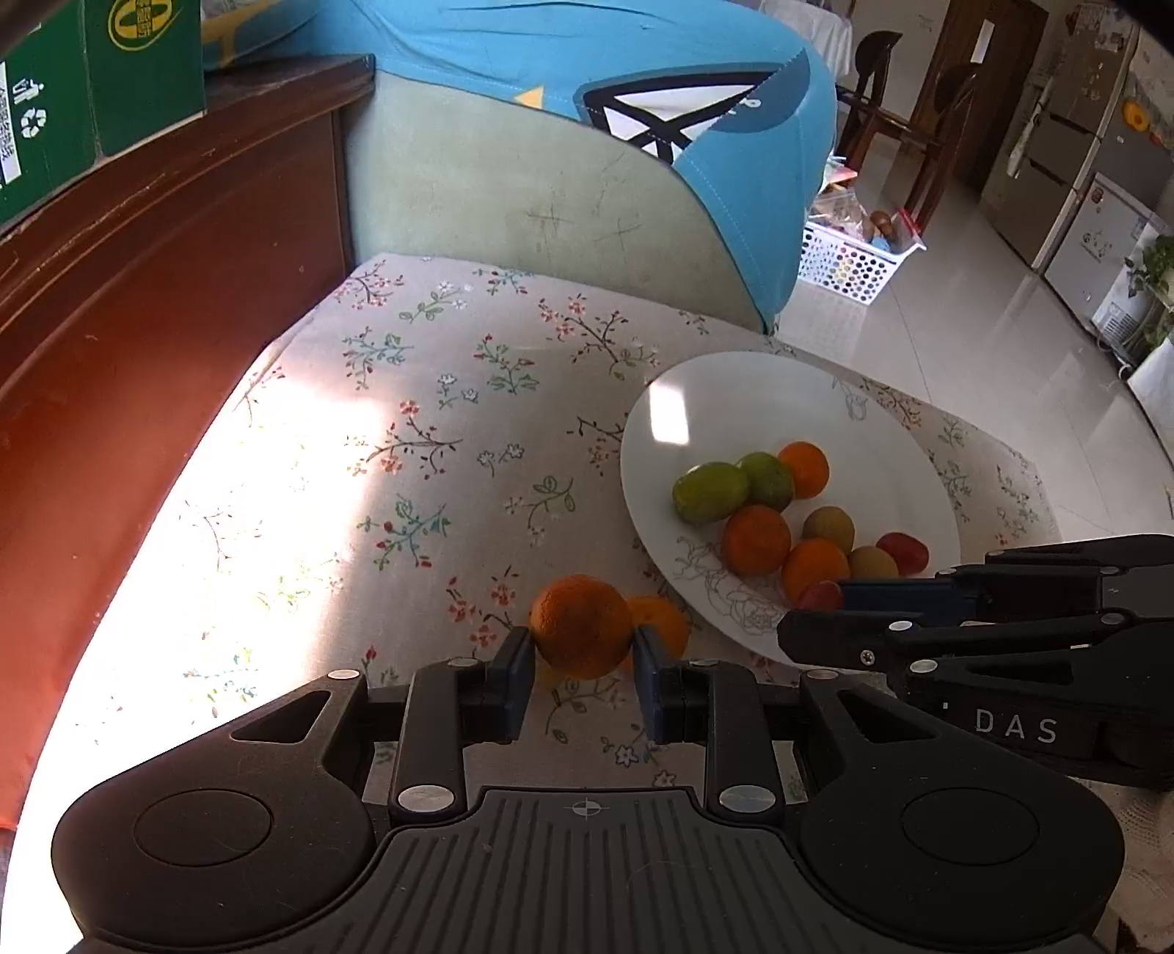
Question: How wide is the green fruit at (715, 488), for grasping purposes?
Answer: 2.6 cm

Question: Guess how far the plate is from the lens.
Answer: 30.6 cm

Question: Find the distance between the white basket and the camera.
Answer: 106.6 cm

Question: Estimate depth: the green fruit at (715, 488).
Answer: 24.1 cm

Question: In the real world, how long is the green fruit at (715, 488)?
Answer: 3.6 cm

Question: How far is it from the white basket at (841, 263) over to the green fruit at (715, 488)?
Answer: 111.9 cm

